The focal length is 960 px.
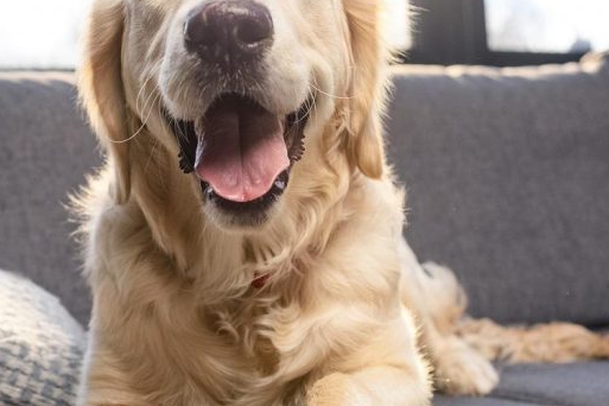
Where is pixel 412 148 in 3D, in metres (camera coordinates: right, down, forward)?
(0.30, -0.15, 2.68)

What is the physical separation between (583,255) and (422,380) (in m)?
1.39

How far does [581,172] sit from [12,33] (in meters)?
1.80

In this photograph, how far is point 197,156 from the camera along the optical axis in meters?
1.43

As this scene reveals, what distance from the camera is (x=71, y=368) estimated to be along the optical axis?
1.57m

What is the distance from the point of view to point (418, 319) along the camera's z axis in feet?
6.93

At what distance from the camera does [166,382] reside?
4.75ft

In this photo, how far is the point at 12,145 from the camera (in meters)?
2.22

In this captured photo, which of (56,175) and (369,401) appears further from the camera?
(56,175)

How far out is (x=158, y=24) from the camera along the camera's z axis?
5.11 feet

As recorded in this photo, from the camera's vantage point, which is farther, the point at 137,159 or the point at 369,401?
the point at 137,159

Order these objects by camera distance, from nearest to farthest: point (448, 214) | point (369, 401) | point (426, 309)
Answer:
point (369, 401), point (426, 309), point (448, 214)

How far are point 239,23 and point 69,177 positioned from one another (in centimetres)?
105

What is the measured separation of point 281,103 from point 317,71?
159 mm

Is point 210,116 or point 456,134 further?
point 456,134

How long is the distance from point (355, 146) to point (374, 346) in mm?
365

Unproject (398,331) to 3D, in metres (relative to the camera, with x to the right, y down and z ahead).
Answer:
(0.15, 0.21, 1.55)

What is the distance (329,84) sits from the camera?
5.13 feet

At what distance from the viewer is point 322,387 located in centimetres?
134

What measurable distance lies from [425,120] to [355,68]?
102 centimetres

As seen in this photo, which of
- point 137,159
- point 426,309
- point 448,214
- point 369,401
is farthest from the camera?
point 448,214

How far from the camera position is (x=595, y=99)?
3013 mm

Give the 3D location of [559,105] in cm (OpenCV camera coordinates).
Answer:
(78, -30, 295)
